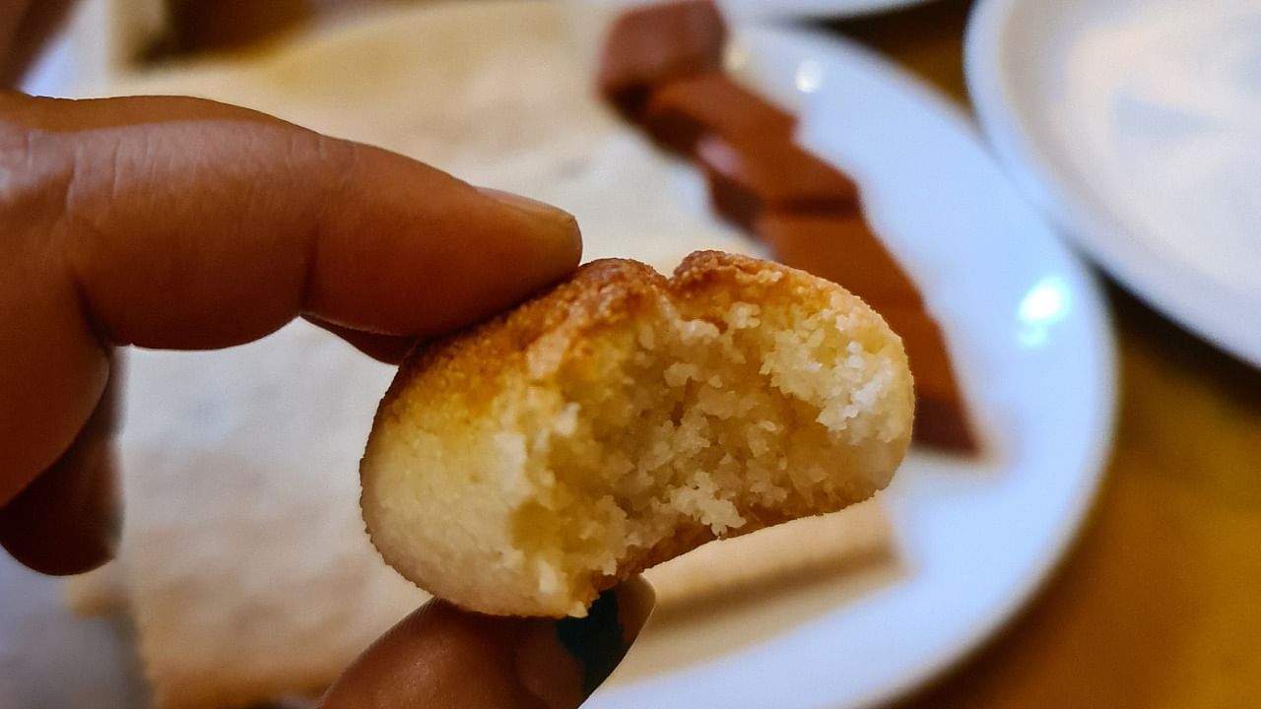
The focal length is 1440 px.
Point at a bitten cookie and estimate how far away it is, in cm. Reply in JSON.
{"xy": [630, 429], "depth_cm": 10.8}
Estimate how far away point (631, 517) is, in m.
0.11
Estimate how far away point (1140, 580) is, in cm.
15.6
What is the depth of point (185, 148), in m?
0.11
